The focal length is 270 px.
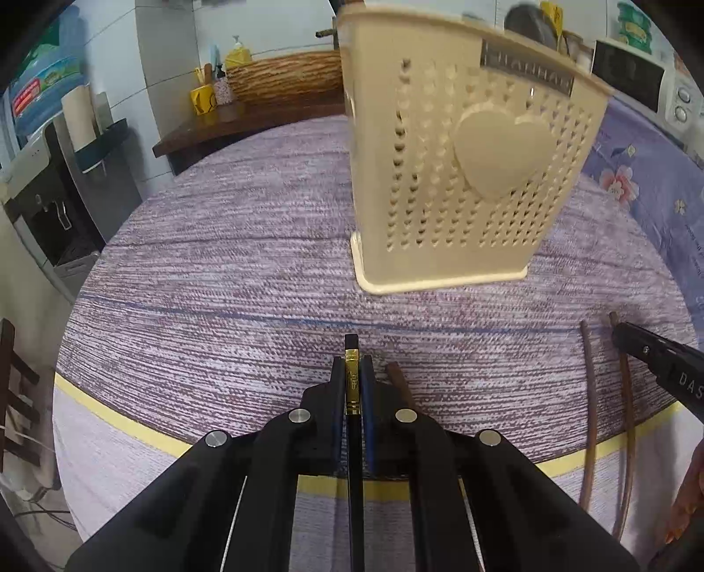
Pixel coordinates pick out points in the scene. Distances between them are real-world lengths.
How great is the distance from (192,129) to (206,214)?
0.54 m

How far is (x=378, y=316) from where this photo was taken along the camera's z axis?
16.2 centimetres

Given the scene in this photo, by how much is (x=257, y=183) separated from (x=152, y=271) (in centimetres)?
14.8

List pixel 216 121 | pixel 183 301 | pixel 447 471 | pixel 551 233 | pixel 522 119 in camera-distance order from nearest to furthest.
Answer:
pixel 447 471
pixel 522 119
pixel 183 301
pixel 551 233
pixel 216 121

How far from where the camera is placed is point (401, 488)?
10.2cm

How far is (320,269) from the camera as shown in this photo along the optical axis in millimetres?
187

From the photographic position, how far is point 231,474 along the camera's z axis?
5.5cm

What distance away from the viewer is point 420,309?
164mm

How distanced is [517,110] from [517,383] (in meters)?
0.14

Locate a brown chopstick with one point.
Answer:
(398, 381)

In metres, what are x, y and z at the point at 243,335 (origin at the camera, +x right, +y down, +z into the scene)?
(-0.066, 0.024, 0.154)

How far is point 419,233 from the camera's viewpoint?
141 millimetres

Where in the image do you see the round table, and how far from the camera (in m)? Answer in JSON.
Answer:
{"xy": [185, 282], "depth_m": 0.183}

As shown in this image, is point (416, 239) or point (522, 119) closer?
point (522, 119)

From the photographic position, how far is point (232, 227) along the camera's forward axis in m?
0.22

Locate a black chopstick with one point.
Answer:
(354,484)

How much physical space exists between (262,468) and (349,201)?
224 millimetres

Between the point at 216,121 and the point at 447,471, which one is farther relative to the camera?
the point at 216,121

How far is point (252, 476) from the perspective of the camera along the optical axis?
0.05 meters

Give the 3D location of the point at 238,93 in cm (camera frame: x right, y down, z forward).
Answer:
(-30.7, -54.4, 52.6)

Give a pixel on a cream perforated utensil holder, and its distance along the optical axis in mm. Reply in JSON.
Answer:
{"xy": [462, 176], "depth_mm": 108}
